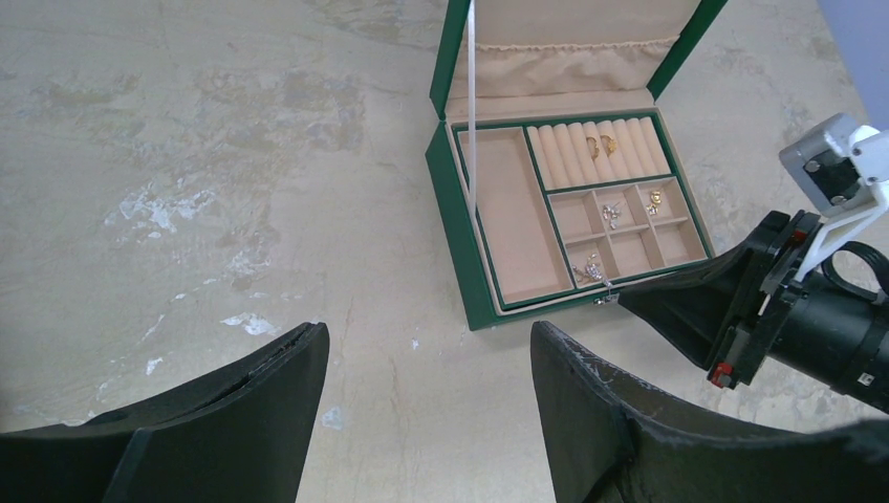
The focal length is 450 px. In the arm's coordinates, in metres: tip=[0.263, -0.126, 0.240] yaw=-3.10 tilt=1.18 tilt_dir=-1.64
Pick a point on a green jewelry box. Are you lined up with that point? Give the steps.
Green jewelry box: at (587, 225)
Where the gripper would land if lowered vertically: (366, 380)
Gap right in the picture ≈ 0.183 m
Gap up in the picture ≈ 0.133 m
Picture right, in the arm's axes = (cos(yaw), sin(yaw)) = (cos(-3.10), sin(-3.10)) = (-0.999, -0.042)
Picture up, in the arm's axes = (-sin(yaw), cos(yaw)) = (0.042, -0.999)
Move = gap right × picture right + gap up × picture up = 0.183 × (-0.999, -0.042) + 0.133 × (0.042, -0.999) = (-0.177, -0.141) m
Goal = tip + move = (0.263, -0.126) + (-0.177, -0.141) = (0.086, -0.267) m
Length of the move = √((-0.177)² + (-0.141)²) = 0.226 m
Lined up (within 0.02 m)? 0.226 ≥ 0.02, so no
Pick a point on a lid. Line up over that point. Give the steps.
Lid: at (569, 46)
Where the gripper would land if lowered vertically: (366, 380)
Gap right in the picture ≈ 0.138 m
Gap up in the picture ≈ 0.255 m
Picture right, in the arm's axes = (cos(yaw), sin(yaw)) = (cos(-3.10), sin(-3.10)) = (-0.999, -0.042)
Picture up, in the arm's axes = (-sin(yaw), cos(yaw)) = (0.042, -0.999)
Move = gap right × picture right + gap up × picture up = 0.138 × (-0.999, -0.042) + 0.255 × (0.042, -0.999) = (-0.127, -0.261) m
Goal = tip + move = (0.263, -0.126) + (-0.127, -0.261) = (0.136, -0.387) m
Length of the move = √((-0.127)² + (-0.261)²) = 0.290 m
Lined up before the move (within 0.02 m)? 0.290 ≥ 0.02, so no
